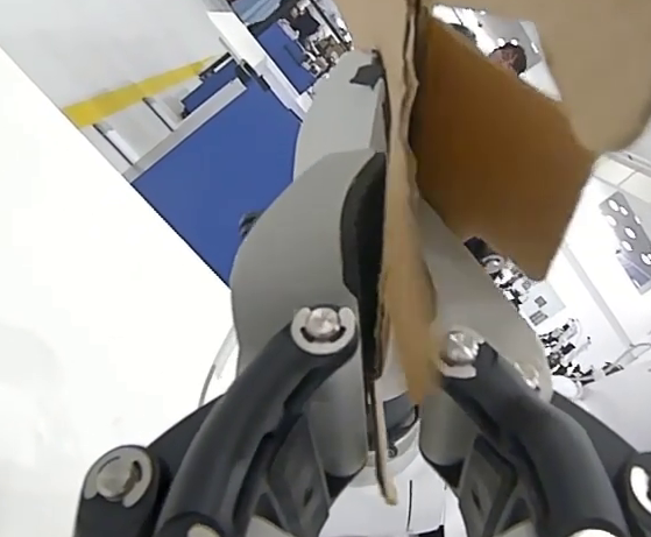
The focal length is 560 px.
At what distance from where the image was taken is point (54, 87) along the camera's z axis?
7.164ft

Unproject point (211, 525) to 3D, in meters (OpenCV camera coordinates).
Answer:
(-0.013, 0.030, 0.070)

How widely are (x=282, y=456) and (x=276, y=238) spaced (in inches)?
1.59

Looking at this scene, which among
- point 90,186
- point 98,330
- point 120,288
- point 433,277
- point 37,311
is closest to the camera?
point 433,277

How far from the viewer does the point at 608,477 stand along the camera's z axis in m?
0.075

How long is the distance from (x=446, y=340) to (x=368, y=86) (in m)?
0.071

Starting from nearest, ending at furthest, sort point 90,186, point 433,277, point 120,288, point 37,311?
point 433,277
point 37,311
point 120,288
point 90,186

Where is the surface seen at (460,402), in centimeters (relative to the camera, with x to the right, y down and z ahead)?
(2.1, 2.1, 8.8)

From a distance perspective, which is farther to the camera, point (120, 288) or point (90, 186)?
point (90, 186)

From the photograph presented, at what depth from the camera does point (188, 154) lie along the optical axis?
120.2 centimetres

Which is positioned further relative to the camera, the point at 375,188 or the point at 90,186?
the point at 90,186

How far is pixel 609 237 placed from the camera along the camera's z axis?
636.1cm

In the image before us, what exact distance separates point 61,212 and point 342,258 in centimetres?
46.7

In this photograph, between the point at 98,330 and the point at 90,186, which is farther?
the point at 90,186

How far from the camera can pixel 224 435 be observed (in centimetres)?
7.9

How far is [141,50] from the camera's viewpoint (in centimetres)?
331.5

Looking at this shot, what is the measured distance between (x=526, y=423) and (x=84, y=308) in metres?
0.437

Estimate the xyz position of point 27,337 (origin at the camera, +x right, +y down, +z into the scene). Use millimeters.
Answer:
(-198, 45, 395)

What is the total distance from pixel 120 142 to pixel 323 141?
246.1 cm

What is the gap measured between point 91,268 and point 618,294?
6840 mm

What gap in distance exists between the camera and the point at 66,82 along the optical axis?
7.547 feet

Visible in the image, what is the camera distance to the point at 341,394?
0.298 feet

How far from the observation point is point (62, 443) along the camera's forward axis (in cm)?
36.9
